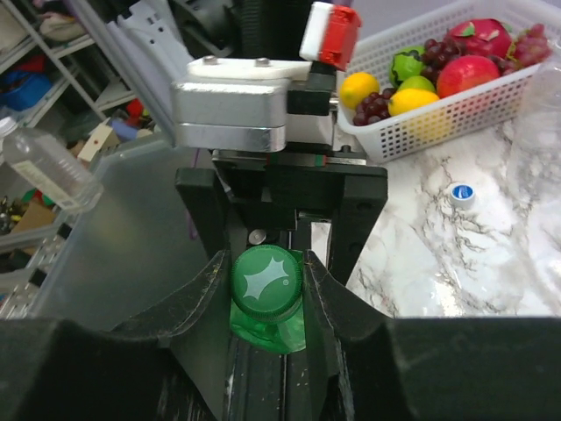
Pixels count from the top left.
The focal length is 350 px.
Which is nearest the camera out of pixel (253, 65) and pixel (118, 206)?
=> The closer one is pixel (253, 65).
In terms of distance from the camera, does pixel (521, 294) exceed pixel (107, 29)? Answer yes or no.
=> no
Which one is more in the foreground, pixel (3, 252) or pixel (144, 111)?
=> Going with pixel (3, 252).
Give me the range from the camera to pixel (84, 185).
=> It's about 76.8 centimetres away.
